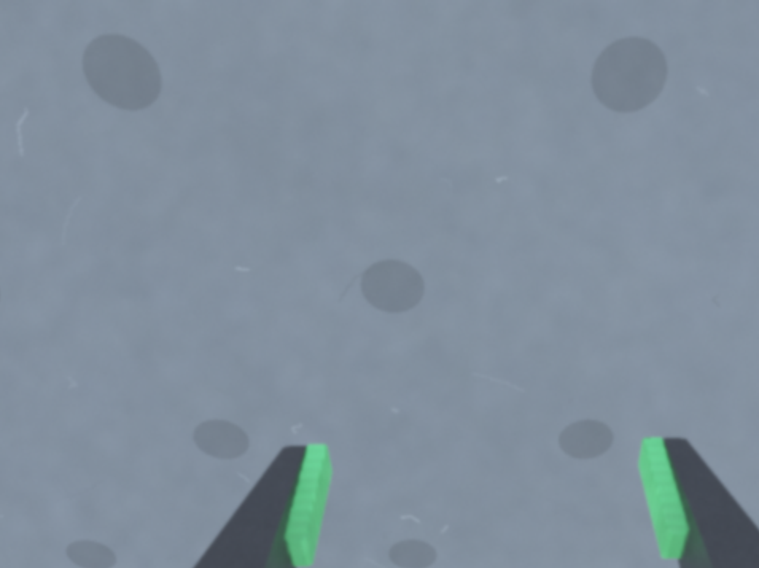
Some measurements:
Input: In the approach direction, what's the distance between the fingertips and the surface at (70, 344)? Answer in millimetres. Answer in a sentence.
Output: The surface at (70, 344) lies ahead of the gripper tips, along the gripper axis, by 30mm.
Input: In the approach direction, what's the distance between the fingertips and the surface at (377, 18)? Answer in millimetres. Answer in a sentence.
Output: The surface at (377, 18) lies ahead of the gripper tips, along the gripper axis, by 31mm.
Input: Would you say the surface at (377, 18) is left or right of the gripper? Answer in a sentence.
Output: Relative to the gripper, the surface at (377, 18) is on the left.
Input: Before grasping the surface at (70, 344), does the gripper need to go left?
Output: Yes
